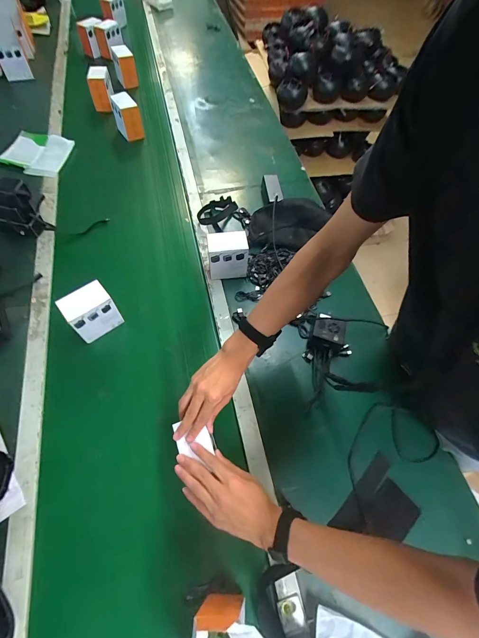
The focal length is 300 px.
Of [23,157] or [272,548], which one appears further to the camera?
[23,157]

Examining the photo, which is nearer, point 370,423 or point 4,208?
point 370,423

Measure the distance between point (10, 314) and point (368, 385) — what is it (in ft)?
2.692

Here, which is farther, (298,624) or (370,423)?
(370,423)

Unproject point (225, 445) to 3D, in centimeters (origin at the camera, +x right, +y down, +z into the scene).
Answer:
(-3.0, 25.8, 61.1)

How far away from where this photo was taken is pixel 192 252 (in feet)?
3.286

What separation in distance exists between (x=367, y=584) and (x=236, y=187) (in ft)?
3.349

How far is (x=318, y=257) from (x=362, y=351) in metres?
0.403

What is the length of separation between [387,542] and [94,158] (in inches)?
54.62

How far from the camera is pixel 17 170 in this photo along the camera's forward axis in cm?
99.8

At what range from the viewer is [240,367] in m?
0.527

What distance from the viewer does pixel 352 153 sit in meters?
1.508

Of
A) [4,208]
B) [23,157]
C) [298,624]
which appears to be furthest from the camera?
[23,157]

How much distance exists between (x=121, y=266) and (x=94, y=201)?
59.6cm

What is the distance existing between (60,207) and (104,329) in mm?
832

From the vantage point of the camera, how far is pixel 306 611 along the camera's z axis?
50.3cm

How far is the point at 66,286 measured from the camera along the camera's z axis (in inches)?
32.81

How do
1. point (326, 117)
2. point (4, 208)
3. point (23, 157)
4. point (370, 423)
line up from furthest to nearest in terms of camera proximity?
1. point (326, 117)
2. point (23, 157)
3. point (4, 208)
4. point (370, 423)

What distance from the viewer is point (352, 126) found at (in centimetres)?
140.6

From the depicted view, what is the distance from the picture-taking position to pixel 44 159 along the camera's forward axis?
3.463 ft

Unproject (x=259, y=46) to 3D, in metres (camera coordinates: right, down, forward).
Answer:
(0.101, -1.370, 1.502)

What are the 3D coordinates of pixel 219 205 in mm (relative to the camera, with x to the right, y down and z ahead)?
(-63, -353, 935)

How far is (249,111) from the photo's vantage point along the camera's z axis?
124.1 centimetres
